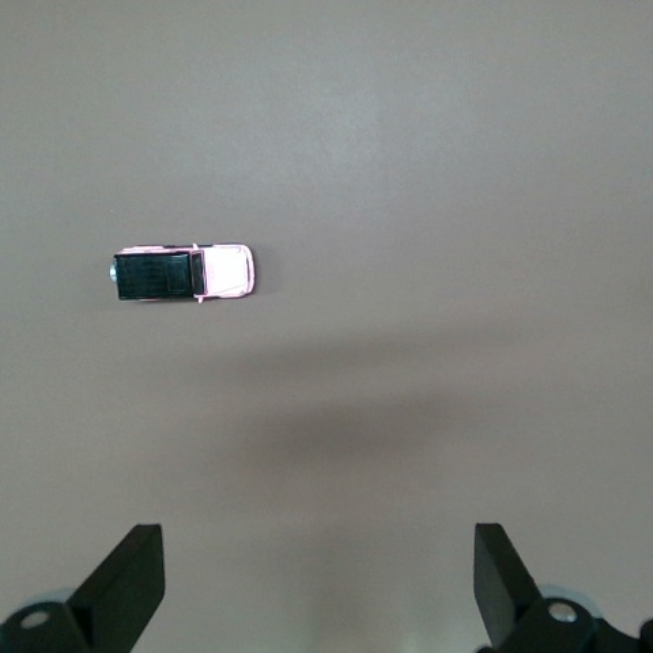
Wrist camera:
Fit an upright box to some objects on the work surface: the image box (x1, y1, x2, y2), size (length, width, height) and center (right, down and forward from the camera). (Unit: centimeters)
1. pink toy car: [110, 244, 254, 303]; [12.4, 5.0, 4.9]; [-13.3, -5.4, 51.6] cm

